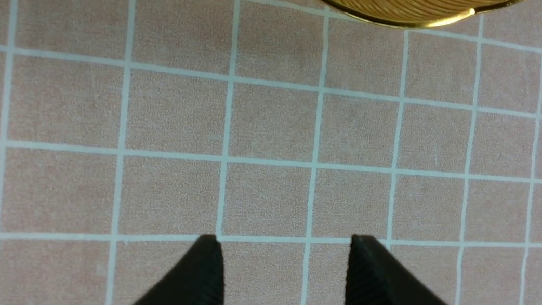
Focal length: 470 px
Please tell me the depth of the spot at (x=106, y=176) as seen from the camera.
About 22.2 centimetres.
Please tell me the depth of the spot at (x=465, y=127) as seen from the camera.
About 28.4 centimetres.
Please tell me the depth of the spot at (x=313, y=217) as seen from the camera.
About 25.5 centimetres.
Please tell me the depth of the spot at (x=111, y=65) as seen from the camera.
About 22.1 centimetres.
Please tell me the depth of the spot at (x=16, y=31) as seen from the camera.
About 20.8 centimetres.
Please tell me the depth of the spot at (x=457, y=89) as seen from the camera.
About 28.1 centimetres.
